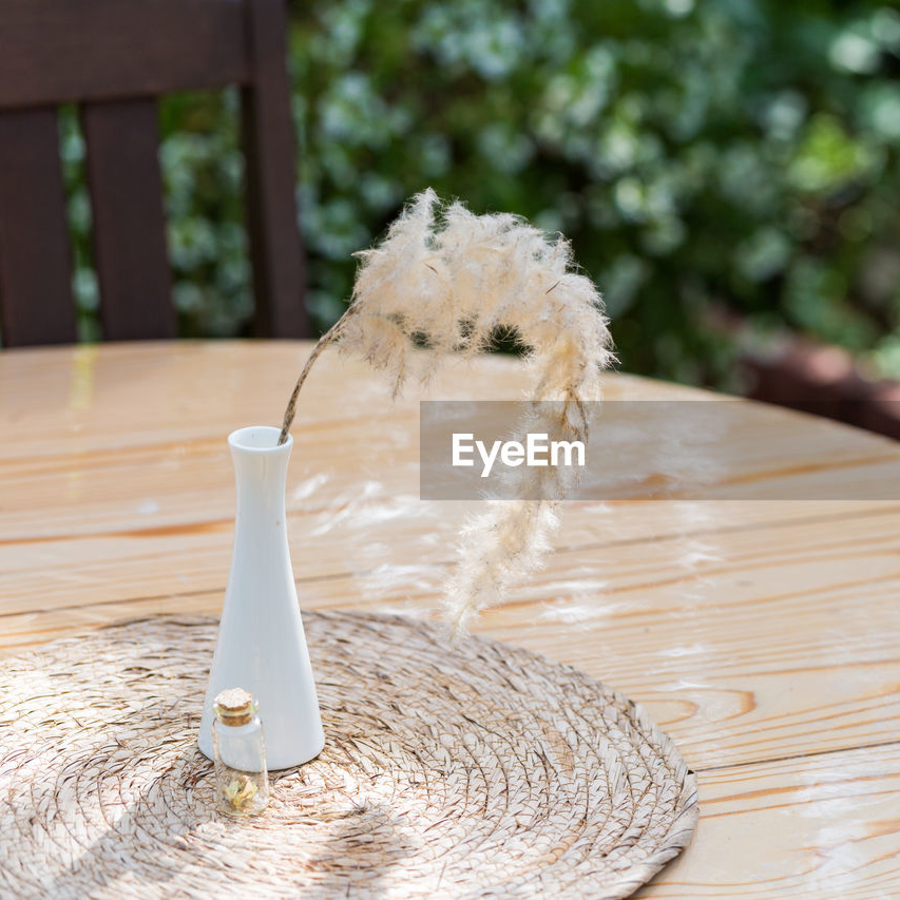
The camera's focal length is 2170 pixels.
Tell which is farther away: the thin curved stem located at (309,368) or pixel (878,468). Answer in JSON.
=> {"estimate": "pixel (878,468)"}
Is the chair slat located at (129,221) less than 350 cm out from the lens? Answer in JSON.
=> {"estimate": true}
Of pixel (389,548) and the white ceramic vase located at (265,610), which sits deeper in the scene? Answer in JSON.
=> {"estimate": "pixel (389,548)"}
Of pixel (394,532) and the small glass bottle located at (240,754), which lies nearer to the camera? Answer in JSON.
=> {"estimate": "small glass bottle located at (240,754)"}
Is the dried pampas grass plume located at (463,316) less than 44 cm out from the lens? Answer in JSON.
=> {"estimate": false}
